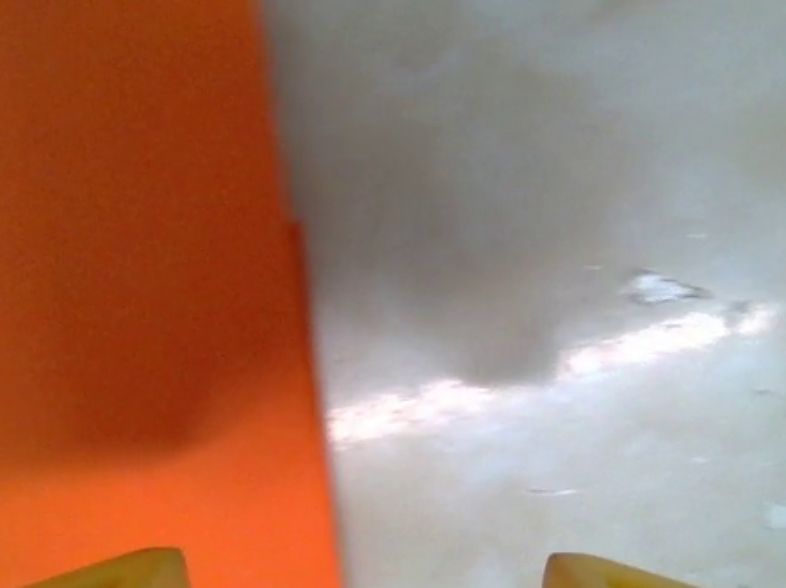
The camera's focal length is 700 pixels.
1. TCP to the orange sheet near x=56, y=360, side/vertical/depth components in cm? Answer in JSON. Use signs: + is right and up and forward.
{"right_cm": -5.3, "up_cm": 1.5, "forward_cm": 3.6}
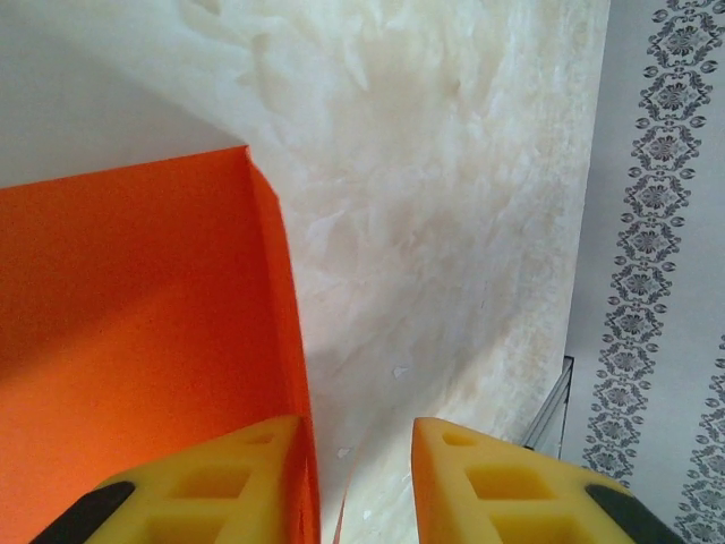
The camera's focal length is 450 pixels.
2. TCP to the orange sheet near x=150, y=325, side/vertical/depth components in cm? Answer in JSON. Count right and up and forward as positive.
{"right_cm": -5.5, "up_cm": 0.9, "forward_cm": 3.0}
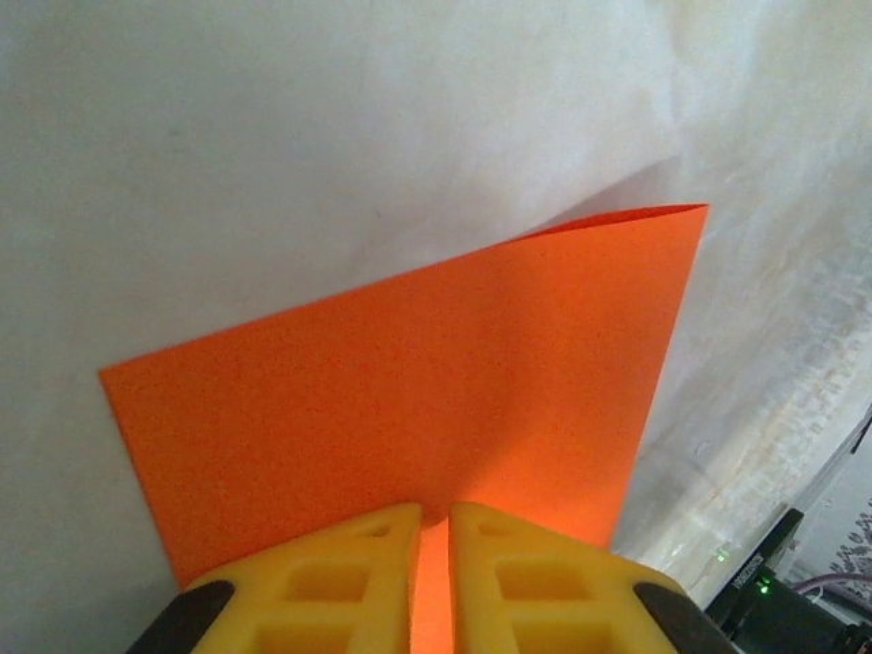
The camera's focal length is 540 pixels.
3. TCP to the orange sheet near x=485, y=375, side/vertical/depth components in cm? Answer in JSON. Count right and up and forward as positive.
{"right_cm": 0.9, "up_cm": 2.8, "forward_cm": 0.6}
